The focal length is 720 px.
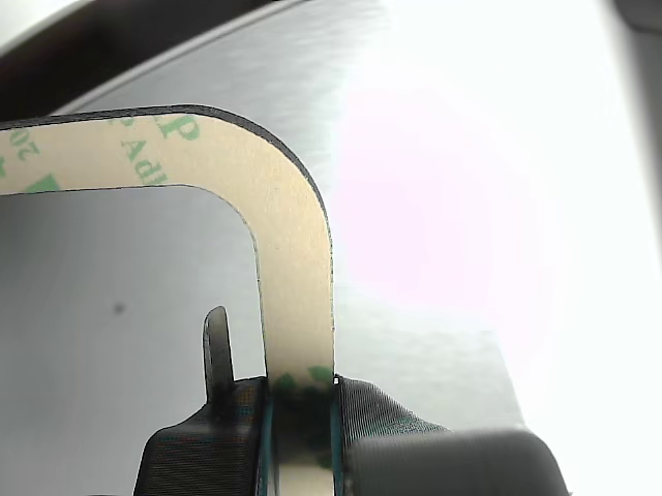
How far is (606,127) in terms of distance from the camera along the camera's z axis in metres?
0.25

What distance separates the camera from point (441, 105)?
235 mm

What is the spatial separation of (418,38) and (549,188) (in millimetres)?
75

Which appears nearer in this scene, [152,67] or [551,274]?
[152,67]

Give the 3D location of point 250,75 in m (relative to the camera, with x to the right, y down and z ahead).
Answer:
(-0.029, -0.060, 0.221)

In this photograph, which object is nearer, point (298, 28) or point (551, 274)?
point (298, 28)

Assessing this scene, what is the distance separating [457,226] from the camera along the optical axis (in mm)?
253

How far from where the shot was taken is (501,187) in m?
0.25

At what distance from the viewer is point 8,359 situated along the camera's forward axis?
24.0 centimetres

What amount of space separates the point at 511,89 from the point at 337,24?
65mm

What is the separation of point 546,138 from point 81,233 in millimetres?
168

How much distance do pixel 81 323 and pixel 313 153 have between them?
103mm

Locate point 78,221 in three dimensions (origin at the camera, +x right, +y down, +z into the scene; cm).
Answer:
(-9.0, -1.5, 22.8)

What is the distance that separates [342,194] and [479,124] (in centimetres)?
5.3

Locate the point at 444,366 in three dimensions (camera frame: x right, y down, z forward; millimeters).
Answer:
(39, 39, 273)

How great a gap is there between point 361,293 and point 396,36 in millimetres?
92

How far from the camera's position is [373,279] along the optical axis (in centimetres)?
25.5

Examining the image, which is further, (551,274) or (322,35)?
(551,274)

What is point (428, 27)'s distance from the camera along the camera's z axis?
0.22m

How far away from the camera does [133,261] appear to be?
237mm

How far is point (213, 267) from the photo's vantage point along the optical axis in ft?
0.80
